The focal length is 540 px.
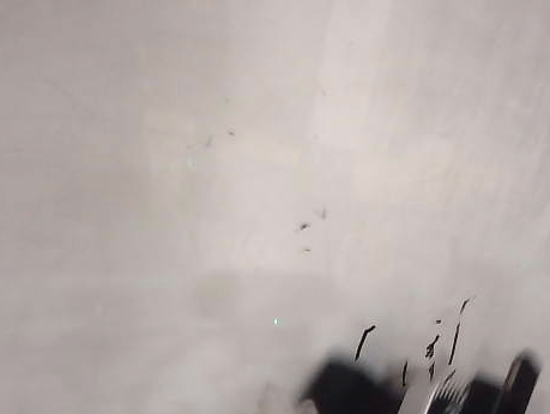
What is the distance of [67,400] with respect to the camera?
0.282 metres

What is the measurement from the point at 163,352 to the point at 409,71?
0.670ft

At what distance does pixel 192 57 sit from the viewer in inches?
9.71

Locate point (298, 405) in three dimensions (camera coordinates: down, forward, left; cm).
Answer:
(13.3, 36.0, -1.6)

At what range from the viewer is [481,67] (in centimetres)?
32.3

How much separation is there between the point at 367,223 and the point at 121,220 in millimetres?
146

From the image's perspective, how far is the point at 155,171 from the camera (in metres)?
0.258

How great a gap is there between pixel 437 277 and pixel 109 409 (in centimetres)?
22.8

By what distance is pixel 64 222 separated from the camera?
0.818 ft

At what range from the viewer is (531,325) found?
1.491 ft

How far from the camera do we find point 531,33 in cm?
33.0

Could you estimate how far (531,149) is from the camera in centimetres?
37.0

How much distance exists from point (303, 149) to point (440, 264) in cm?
14.9

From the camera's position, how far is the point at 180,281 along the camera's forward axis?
0.937 feet

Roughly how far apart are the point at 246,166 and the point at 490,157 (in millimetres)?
176

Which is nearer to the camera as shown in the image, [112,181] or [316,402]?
[112,181]

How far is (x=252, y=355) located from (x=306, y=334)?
3.7 cm

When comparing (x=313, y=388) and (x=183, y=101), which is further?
(x=313, y=388)

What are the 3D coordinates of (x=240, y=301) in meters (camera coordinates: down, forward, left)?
(0.054, 0.308, 0.020)

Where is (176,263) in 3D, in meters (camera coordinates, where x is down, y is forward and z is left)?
(0.029, 0.281, 0.050)

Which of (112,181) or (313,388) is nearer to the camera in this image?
(112,181)
